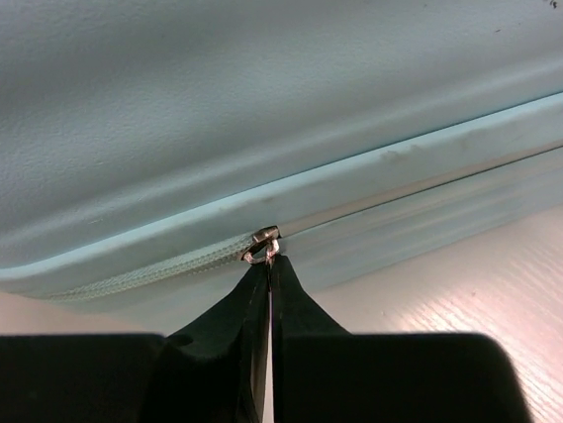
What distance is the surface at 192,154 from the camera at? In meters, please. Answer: 0.09 meters from the camera.
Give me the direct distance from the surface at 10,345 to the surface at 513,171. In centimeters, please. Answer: approx 16 centimeters
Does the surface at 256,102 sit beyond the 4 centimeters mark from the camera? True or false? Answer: true
